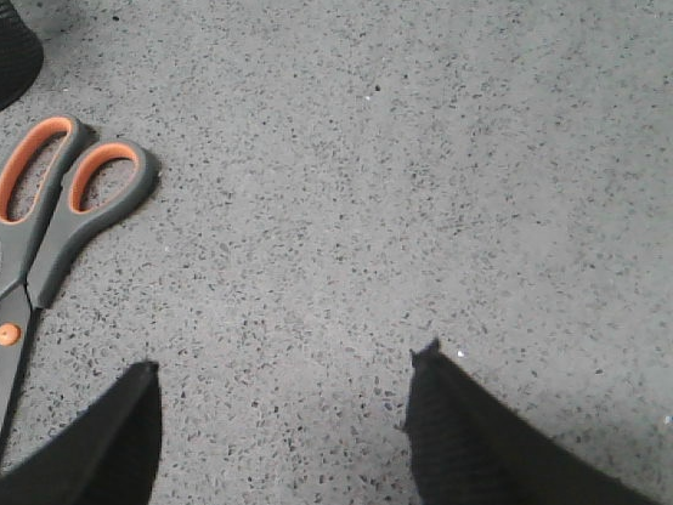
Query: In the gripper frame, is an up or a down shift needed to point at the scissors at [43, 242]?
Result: Down.
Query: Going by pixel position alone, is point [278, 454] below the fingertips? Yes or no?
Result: Yes.
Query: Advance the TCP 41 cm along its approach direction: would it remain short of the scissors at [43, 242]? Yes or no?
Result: No.
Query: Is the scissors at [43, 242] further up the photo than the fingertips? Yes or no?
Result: Yes.
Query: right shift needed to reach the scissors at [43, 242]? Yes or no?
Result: No.
